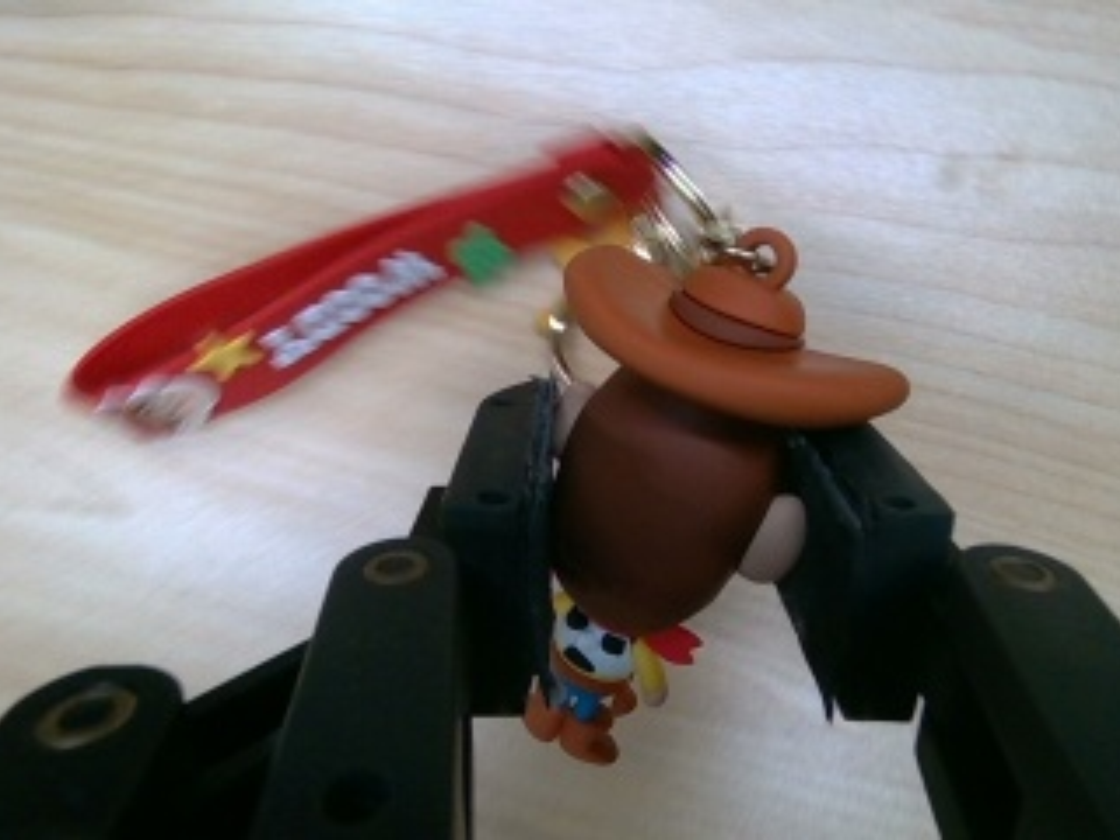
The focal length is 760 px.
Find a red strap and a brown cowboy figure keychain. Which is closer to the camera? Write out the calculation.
Red strap: at (208, 351), depth ≈ 12.6 cm
Brown cowboy figure keychain: at (677, 516), depth ≈ 8.7 cm
Compare the depths: 8.7 < 12.6
Closer to the camera: brown cowboy figure keychain
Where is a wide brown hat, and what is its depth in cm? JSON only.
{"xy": [708, 337], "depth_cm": 8.7}
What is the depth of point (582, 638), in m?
0.09
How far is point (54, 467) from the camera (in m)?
0.15
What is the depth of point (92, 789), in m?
0.05
